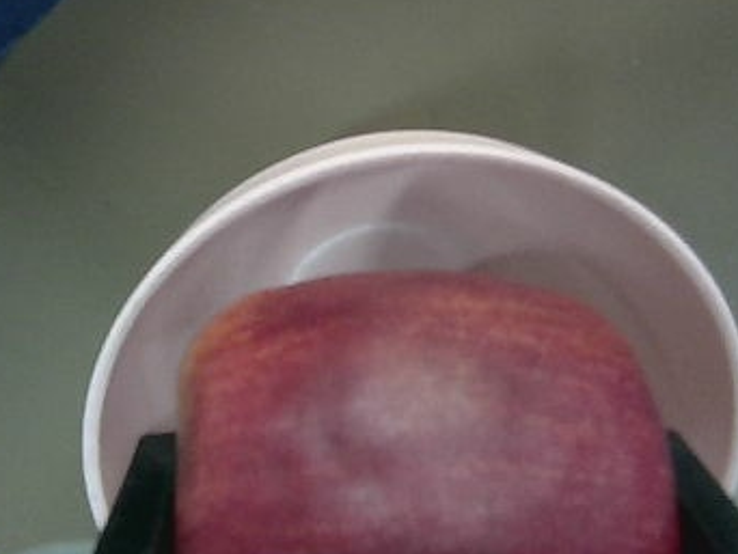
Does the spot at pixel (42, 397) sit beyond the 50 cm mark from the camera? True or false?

false

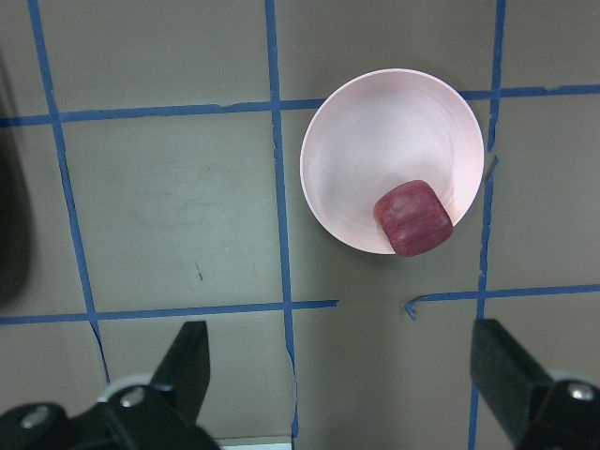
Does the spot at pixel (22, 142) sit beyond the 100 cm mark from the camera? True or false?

false

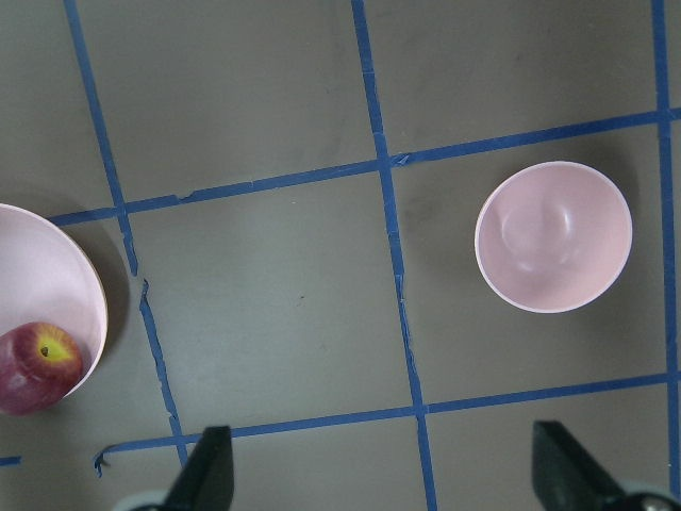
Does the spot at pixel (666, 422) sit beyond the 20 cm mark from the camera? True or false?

true

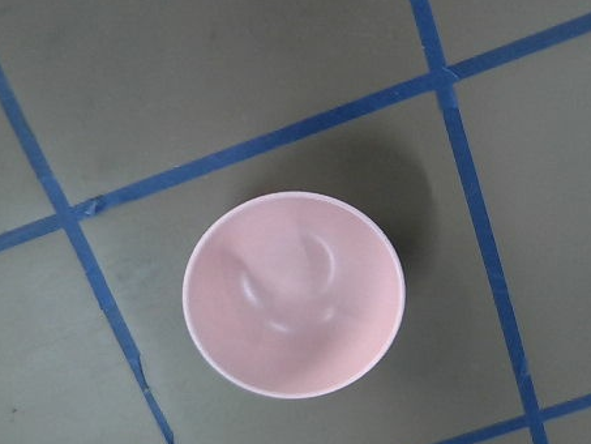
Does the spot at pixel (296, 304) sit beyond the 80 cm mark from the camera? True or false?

false

